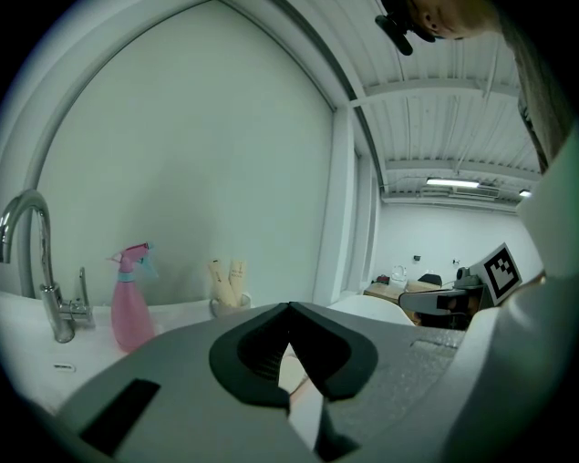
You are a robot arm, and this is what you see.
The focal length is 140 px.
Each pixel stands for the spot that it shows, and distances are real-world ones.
measured distance the spot at pixel 369,190 to the spot at pixel 379,269 ... 2.45 m.
more distant: the spot at pixel 379,269 or the spot at pixel 211,266 ... The spot at pixel 379,269.
the spot at pixel 222,118 distance to camera ... 0.45 m.
the spot at pixel 211,266 distance from the spot at pixel 350,192 ... 1.28 m.
depth difference (the spot at pixel 359,231 farther than the spot at pixel 219,290) ... 1.63 m.
camera-to-spot at pixel 369,190 distance ... 1.97 m.
the spot at pixel 350,192 z-depth ... 1.22 m.
